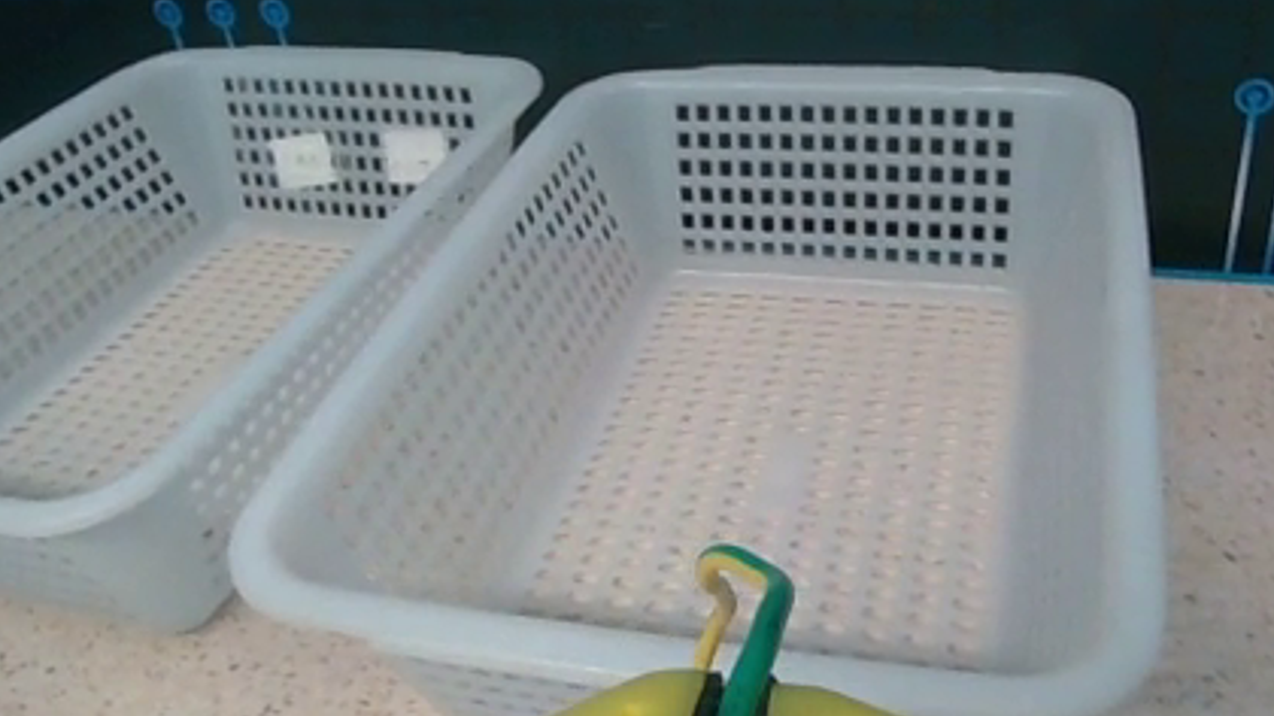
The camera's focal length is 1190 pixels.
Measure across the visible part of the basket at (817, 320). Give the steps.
Physical span ≈ 26.1 cm
Edge pixels: (347, 375), (1153, 422)
Span in pixels = √((1153 − 347)² + (422 − 375)²) = 807 px
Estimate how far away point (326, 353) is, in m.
0.44
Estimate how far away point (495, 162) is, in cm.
57.0
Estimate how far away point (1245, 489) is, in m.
0.46
